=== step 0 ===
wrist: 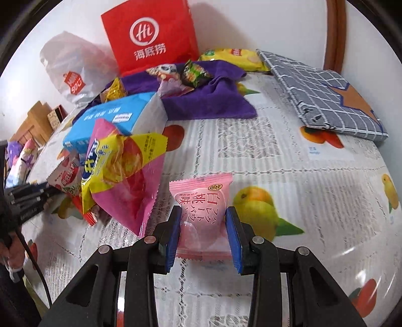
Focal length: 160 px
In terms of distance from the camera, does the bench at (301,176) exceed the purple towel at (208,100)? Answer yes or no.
no
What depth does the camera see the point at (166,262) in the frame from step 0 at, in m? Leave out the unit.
0.064
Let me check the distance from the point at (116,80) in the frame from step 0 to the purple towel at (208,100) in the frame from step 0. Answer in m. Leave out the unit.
0.225
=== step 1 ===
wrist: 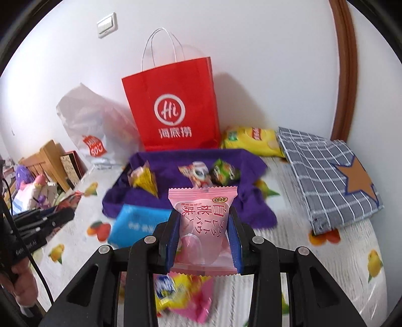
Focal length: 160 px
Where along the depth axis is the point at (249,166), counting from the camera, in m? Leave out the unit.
0.355
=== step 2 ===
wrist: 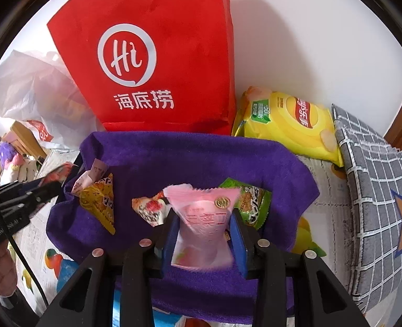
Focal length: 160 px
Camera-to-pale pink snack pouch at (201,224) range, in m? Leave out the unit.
0.103
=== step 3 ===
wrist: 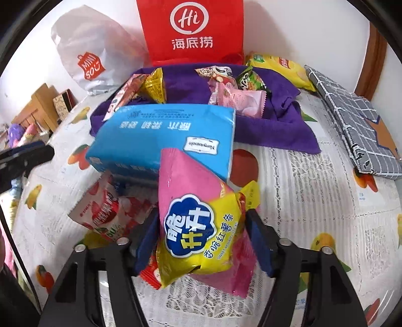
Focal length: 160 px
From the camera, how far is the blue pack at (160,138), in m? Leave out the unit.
0.129
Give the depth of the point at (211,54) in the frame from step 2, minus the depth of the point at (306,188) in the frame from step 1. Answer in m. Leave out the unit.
-0.143
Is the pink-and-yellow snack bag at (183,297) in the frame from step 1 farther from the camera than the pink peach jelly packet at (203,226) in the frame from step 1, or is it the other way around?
pink-and-yellow snack bag
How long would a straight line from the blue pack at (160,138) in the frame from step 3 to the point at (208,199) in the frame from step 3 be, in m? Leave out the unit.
0.071
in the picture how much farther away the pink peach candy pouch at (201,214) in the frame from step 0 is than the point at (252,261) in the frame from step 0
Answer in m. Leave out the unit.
0.049
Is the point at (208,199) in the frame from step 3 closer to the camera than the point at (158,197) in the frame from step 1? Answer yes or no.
yes
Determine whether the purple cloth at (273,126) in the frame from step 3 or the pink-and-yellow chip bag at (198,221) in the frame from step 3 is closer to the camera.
pink-and-yellow chip bag
